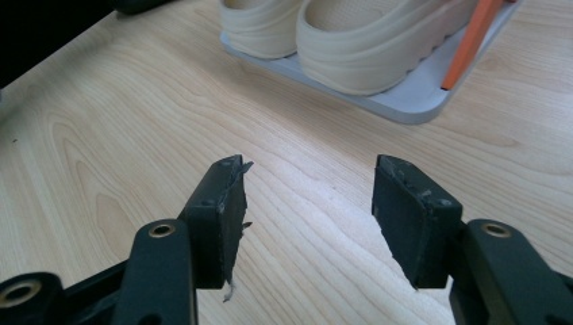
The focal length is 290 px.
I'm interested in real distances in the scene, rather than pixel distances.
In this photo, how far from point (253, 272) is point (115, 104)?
0.838 feet

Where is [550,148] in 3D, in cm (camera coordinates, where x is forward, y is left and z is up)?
(17.7, -16.1, 0.8)

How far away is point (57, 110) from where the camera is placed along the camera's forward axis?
1.148ft

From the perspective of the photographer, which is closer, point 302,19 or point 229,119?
point 302,19

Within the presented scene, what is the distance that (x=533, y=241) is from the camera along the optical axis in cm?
15.4

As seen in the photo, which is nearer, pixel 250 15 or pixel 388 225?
pixel 388 225

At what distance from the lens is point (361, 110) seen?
0.23 meters

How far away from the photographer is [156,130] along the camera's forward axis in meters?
0.28

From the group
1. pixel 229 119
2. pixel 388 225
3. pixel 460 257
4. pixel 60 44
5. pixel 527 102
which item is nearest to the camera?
pixel 460 257

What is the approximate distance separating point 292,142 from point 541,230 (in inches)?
6.29

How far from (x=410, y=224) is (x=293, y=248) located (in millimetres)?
118

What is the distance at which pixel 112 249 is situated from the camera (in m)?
0.22

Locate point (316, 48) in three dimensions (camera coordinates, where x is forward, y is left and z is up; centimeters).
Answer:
(19.9, -2.1, 7.7)

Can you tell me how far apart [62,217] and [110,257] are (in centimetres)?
7.5

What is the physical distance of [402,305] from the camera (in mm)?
155

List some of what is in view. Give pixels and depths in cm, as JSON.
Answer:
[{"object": "cream shoes", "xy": [352, 41], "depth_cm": 18.6}]

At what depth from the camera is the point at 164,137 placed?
0.28 meters

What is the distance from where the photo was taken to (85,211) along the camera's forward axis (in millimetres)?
250
